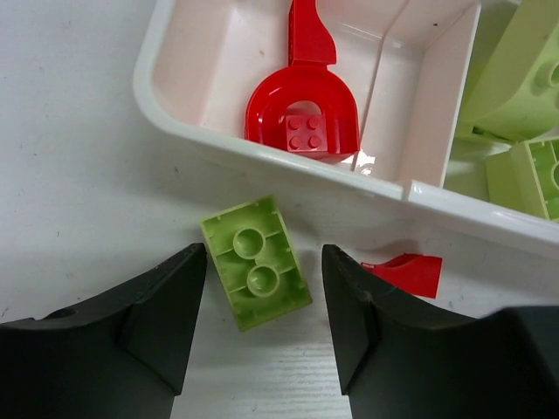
farther from camera: point column 180, row 333 than point column 287, row 401?
Answer:
no
Check whether point column 239, row 144 lies at a greater depth than point column 84, row 388.
Answer:
yes
Measure point column 239, row 144 to point column 287, row 401, straight line. Answer in a sentence.
Answer:
It comes to 12 cm.
Please give distance of point column 271, row 136 from point column 316, row 79. Answer in a sentence.
Answer:
That's roughly 3 cm.
Find out if point column 271, row 136 is farther than 20 cm from the camera
Answer:
no
What depth does the camera see point column 316, row 79 at? Answer in a sentence.
Answer:
The camera is 15 cm from point column 316, row 79.
